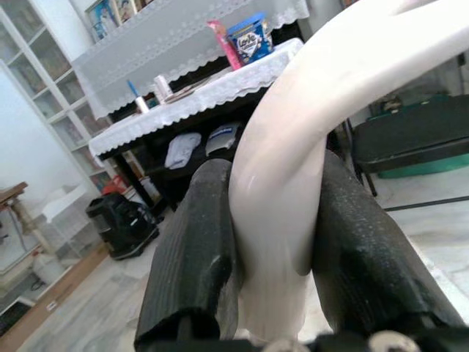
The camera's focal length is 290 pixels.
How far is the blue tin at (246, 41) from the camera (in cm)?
118.5
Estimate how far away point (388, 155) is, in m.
0.873
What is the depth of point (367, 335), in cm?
7.6
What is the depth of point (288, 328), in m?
0.091
